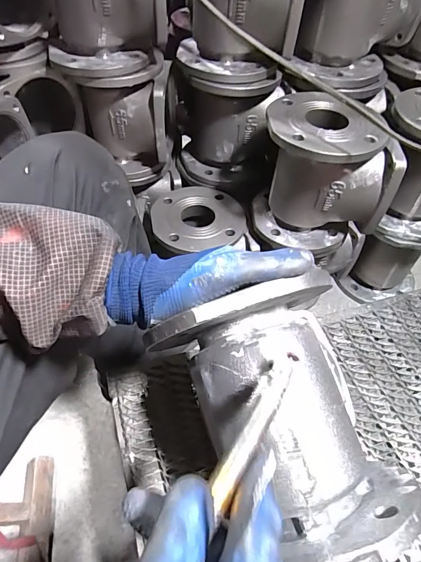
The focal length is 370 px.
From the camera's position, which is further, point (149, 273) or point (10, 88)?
point (10, 88)

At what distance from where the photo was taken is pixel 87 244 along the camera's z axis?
0.27 metres

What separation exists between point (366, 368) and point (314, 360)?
25.5cm

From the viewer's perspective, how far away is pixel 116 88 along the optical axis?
623 mm

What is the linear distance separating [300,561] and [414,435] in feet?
0.93

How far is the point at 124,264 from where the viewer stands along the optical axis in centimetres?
28.4

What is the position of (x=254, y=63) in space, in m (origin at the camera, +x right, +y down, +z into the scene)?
(0.073, -0.362, 0.618)

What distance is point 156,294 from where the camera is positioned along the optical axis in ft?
0.91

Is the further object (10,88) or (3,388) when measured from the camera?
(10,88)

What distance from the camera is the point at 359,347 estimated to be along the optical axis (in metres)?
0.53

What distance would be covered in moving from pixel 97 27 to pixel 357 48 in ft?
1.36

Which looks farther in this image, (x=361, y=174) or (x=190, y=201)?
(x=190, y=201)

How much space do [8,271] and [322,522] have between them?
28.6 centimetres

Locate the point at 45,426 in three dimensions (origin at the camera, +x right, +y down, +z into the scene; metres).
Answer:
(-0.285, 0.252, 0.642)

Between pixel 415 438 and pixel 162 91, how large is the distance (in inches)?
24.96

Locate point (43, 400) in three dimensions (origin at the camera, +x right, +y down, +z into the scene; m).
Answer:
(-0.171, 0.123, 0.382)

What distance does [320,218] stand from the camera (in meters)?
0.62

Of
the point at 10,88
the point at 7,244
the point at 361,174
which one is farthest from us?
the point at 10,88

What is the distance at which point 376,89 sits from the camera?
63.4 cm

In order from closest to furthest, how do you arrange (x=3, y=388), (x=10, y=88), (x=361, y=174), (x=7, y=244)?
(x=7, y=244) → (x=3, y=388) → (x=361, y=174) → (x=10, y=88)

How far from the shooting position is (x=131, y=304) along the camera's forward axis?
28.4cm

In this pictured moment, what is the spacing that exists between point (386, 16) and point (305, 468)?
25.44 inches

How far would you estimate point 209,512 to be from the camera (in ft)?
0.59
